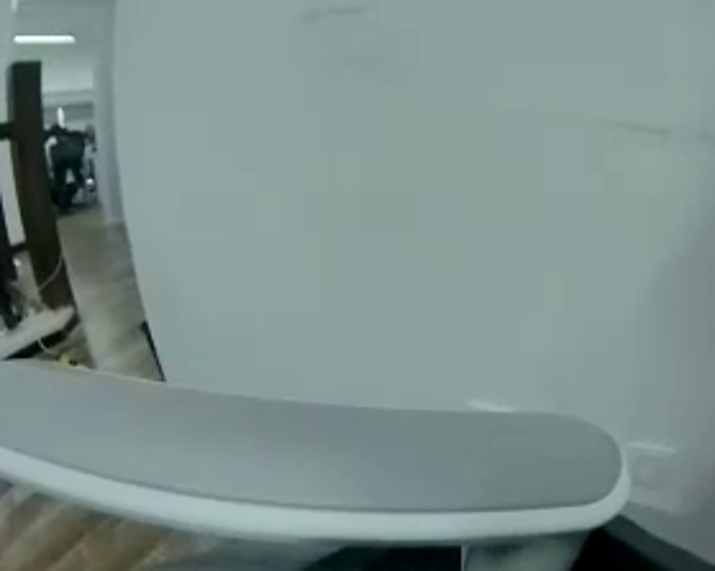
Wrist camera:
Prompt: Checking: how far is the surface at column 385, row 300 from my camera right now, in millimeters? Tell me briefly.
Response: 657 millimeters from the camera.

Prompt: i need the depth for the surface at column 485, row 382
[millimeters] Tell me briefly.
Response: Approximately 599 millimeters.

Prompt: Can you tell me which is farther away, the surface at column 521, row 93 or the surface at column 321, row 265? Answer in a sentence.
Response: The surface at column 321, row 265, it's more distant.

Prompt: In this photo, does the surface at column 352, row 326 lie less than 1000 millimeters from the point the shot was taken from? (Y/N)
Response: Y

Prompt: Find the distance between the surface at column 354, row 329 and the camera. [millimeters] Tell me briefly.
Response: Close to 715 millimeters.

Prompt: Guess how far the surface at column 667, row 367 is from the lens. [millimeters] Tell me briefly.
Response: Maybe 417 millimeters.

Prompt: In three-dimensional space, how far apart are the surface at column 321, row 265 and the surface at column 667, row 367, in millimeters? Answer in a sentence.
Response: That's roughly 591 millimeters.

